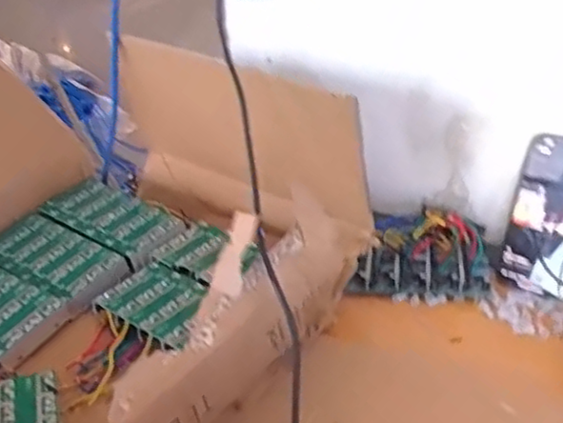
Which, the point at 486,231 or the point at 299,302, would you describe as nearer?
the point at 299,302

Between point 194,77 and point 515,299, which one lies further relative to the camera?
point 194,77

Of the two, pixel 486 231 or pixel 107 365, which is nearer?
pixel 107 365

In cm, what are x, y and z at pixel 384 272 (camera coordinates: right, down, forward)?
(11.3, 6.8, 72.1)

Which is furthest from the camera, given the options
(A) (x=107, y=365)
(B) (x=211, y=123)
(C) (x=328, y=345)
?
(B) (x=211, y=123)

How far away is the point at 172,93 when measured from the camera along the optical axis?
0.79 metres

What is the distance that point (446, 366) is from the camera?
24.19 inches

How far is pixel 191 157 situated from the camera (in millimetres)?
875

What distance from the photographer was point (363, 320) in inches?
26.83

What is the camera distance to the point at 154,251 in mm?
673

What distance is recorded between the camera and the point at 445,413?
555mm

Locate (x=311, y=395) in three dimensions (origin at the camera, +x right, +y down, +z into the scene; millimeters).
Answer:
(28, 168, 587)

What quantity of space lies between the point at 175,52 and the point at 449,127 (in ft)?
1.07

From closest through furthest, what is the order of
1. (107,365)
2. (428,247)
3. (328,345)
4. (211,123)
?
(107,365) → (328,345) → (428,247) → (211,123)

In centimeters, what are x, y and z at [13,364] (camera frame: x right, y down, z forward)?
(-24.3, 13.9, 56.7)

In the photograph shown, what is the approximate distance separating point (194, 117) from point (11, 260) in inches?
11.64

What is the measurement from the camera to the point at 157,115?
81.5 cm

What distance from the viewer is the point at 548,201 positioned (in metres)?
0.69

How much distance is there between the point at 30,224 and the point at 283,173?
30.2 centimetres

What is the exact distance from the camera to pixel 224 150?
88.4 centimetres

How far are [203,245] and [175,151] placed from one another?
221 mm

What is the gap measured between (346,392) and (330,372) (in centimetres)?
3.2
